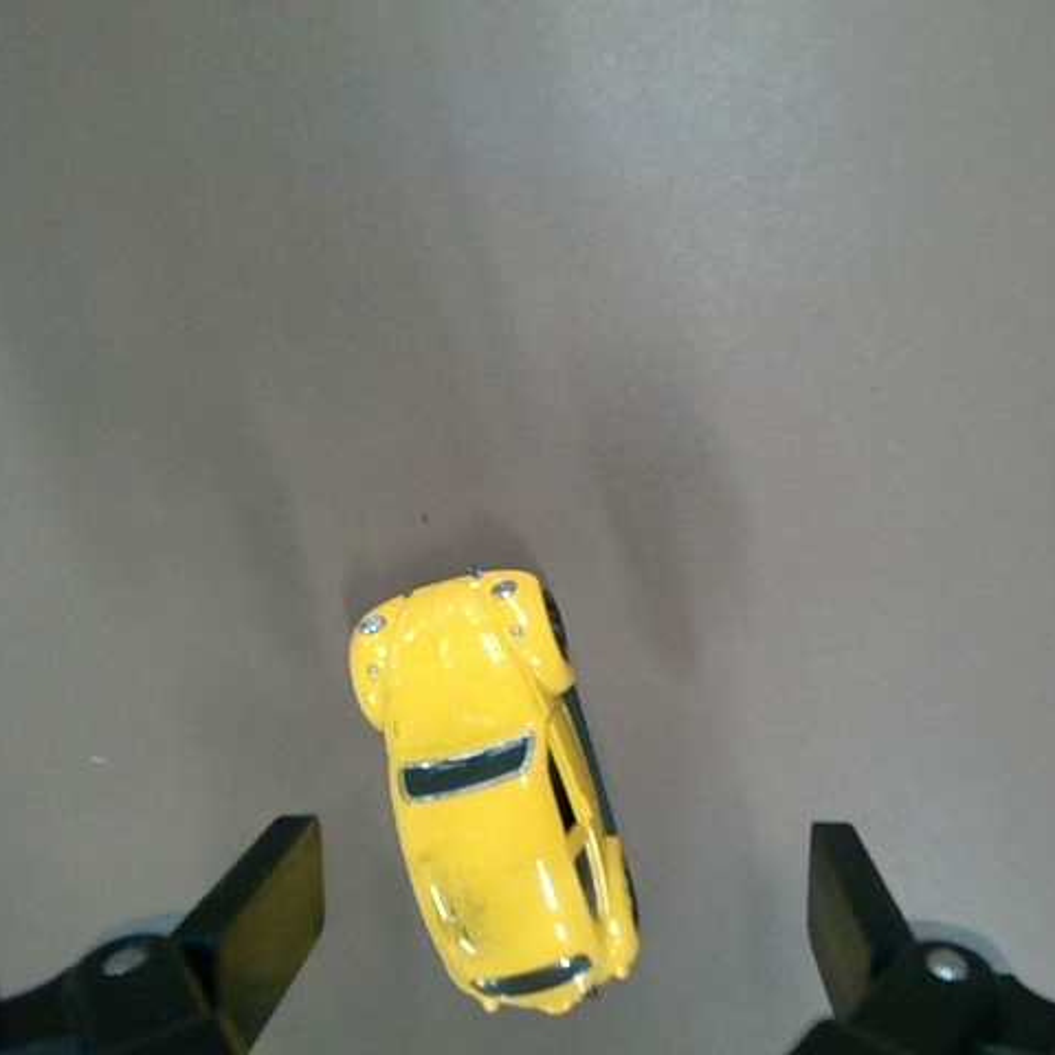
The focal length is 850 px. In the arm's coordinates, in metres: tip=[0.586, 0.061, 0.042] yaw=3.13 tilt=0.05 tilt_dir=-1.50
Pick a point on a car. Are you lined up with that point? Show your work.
Car: pixel (489, 785)
Spot straight below the gripper: (580, 791)
Offset right in the image ≈ -0.019 m
Offset up in the image ≈ 0.006 m
Image right, in the arm's axes = (cos(yaw), sin(yaw)) = (cos(3.13), sin(3.13)) = (-1.000, 0.012)
Image up, in the arm's axes = (-sin(yaw), cos(yaw)) = (-0.012, -1.000)
Move = offset right * image right + offset up * image up = -0.019 * (-1.000, 0.012) + 0.006 * (-0.012, -1.000) = (0.019, -0.006) m
Target = tip + move = (0.586, 0.061) + (0.019, -0.006) = (0.605, 0.055) m
Length of the move = sqrt(0.019^2 + (-0.006)^2) = 0.01992 m
Lined up (within 0.02 m)? 0.01992 < 0.02, so yes
